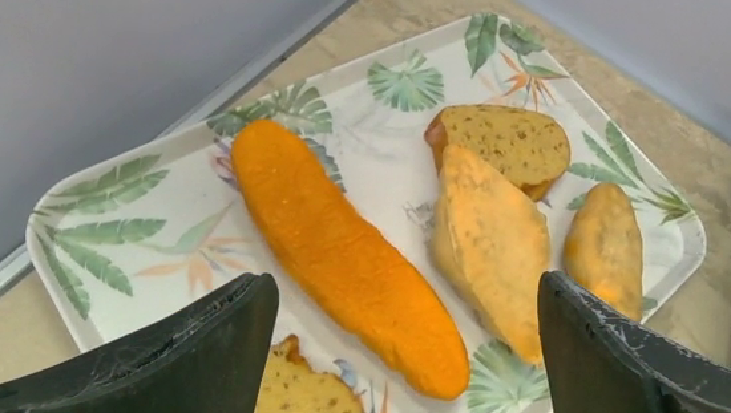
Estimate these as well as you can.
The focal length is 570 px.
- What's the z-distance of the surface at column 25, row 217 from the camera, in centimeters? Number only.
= 39.3
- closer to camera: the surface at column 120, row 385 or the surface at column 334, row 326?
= surface at column 120, row 385
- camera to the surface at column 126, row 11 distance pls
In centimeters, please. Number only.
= 35.9
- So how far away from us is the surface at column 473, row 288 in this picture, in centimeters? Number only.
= 37.6
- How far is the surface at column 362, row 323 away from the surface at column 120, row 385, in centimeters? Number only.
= 27.8
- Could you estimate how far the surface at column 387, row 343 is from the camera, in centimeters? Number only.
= 34.8
